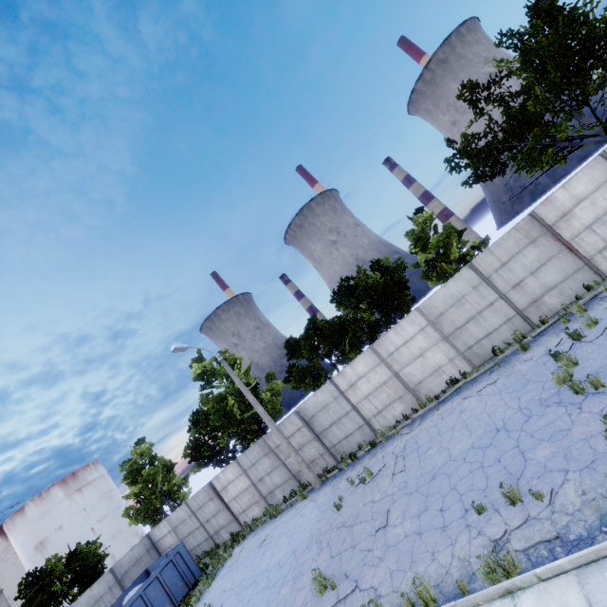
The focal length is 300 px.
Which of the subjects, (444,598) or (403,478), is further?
(403,478)

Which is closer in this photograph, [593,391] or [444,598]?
[444,598]

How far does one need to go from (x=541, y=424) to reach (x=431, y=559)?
4186 mm

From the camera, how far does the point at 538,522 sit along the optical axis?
554cm

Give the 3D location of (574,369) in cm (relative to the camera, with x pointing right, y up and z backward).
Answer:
(742, -181, -832)

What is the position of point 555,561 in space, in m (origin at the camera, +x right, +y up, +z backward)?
(3.85, -3.95, -4.64)

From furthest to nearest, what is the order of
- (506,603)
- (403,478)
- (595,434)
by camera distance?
(403,478)
(595,434)
(506,603)

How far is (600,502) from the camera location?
5.03 m

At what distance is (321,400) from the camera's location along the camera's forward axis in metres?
16.6

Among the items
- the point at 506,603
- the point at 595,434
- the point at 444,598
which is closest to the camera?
the point at 506,603

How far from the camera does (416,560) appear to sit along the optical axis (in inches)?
271

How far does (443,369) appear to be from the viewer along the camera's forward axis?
46.2ft

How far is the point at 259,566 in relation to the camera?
13.0 m

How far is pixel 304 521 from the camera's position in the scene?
13.5 meters

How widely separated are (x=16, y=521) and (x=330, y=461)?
53620 millimetres

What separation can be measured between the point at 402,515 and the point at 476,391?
18.0 ft

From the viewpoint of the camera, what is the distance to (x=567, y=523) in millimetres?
5141

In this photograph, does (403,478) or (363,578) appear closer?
(363,578)

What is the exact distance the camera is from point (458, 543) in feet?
21.1

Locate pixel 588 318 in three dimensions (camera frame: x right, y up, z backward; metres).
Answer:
(8.86, -0.46, -9.43)

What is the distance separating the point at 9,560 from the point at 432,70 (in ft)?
477

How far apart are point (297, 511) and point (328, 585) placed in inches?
287

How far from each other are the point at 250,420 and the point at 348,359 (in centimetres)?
763
